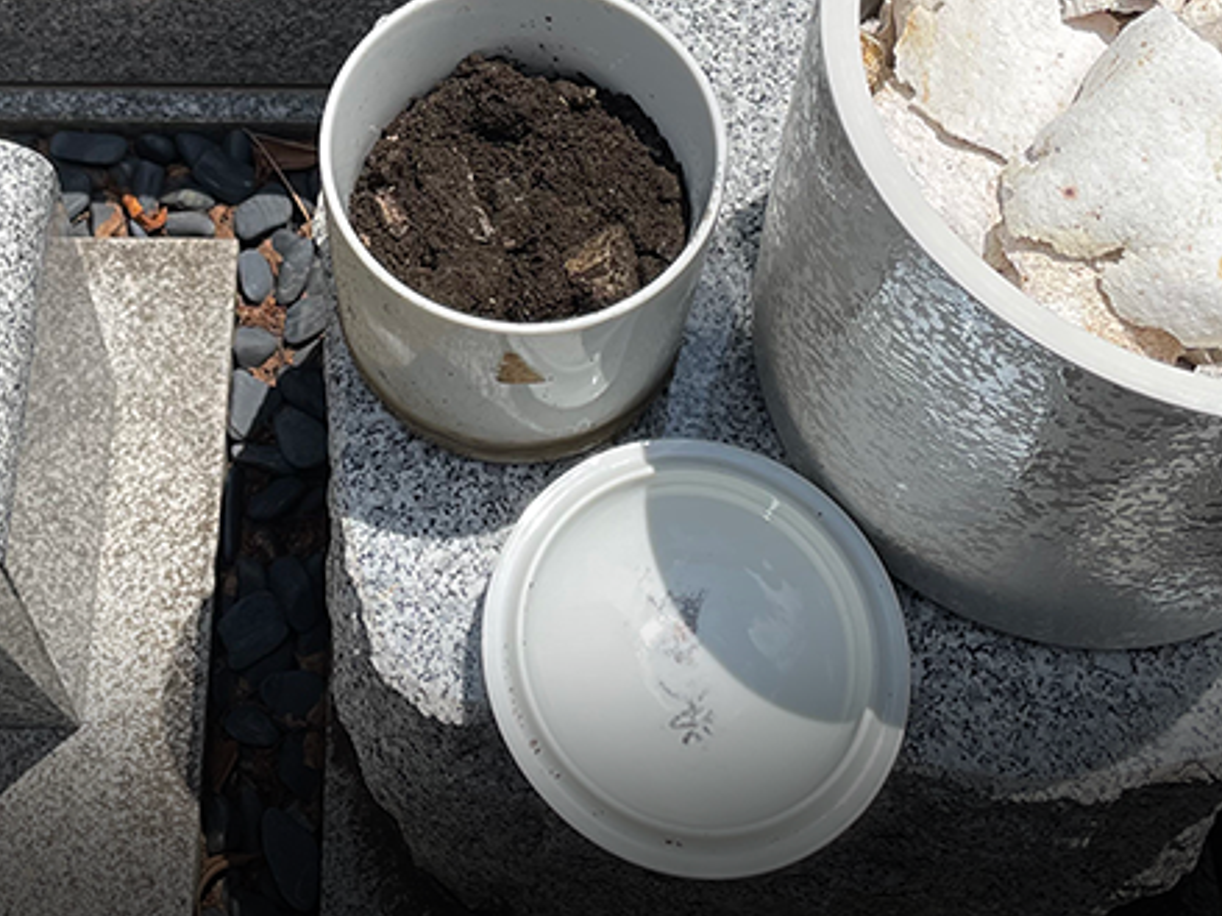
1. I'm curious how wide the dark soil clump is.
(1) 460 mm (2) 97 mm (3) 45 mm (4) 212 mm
(2) 97 mm
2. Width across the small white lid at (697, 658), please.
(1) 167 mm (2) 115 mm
(2) 115 mm
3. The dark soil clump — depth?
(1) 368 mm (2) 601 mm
(2) 601 mm
